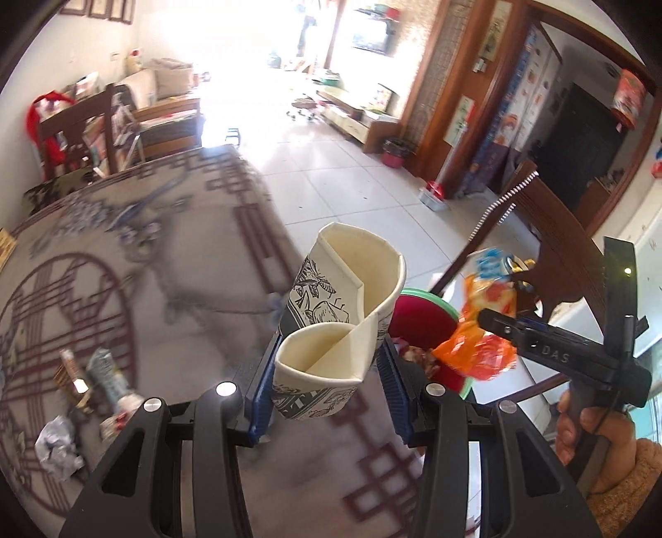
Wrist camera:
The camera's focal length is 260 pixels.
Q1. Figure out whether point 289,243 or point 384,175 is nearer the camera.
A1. point 289,243

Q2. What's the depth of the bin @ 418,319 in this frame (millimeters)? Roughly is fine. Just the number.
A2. 482

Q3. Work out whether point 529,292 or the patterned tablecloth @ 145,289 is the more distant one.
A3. point 529,292

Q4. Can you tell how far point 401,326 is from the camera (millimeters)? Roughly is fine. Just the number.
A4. 503

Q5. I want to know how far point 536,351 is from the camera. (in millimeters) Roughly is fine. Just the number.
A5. 122

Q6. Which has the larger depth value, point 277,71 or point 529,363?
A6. point 277,71

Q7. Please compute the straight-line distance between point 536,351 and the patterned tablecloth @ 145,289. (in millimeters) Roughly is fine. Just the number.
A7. 407

